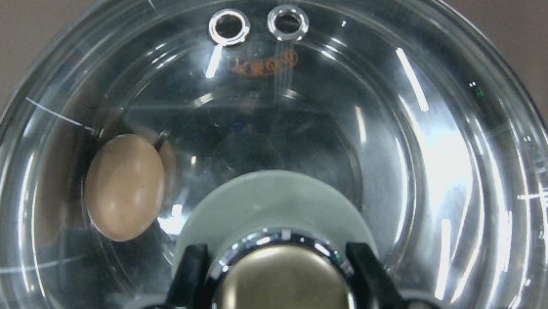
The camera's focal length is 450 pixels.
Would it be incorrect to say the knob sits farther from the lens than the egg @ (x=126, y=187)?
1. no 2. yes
2.
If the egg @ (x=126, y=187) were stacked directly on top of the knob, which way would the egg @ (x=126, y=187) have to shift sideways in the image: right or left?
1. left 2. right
2.
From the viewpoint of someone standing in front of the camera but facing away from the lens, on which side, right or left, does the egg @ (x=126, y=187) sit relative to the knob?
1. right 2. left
2.
